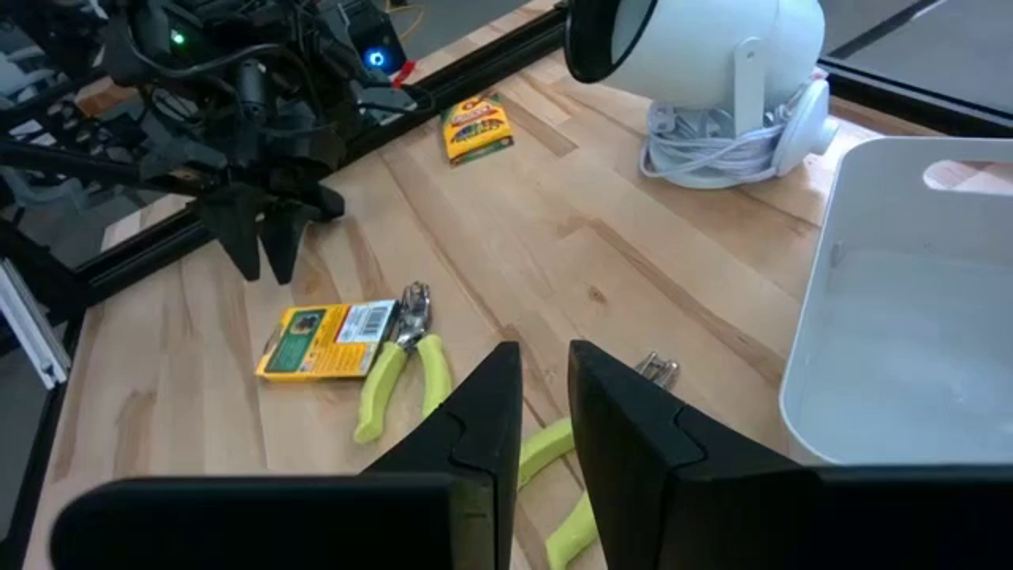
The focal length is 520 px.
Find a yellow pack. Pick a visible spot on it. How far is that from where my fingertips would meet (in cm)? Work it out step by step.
Where the fingertips would meet: at (555, 367), depth ≈ 10.9 cm
Yellow pack: at (477, 125), depth ≈ 57.5 cm
Forward = object depth − fingertip depth = 57.5 − 10.9 = 46.6 cm
Right of the fingertips ≈ -4.2 cm
Down from the fingertips ≈ -19.0 cm
Distance = √(forward² + right² + down²) = √(46.6² + (-4.2)² + (-19.0)²) = 50.5 cm
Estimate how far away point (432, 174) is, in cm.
55.3
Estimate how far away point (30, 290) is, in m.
0.540
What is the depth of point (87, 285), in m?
0.572
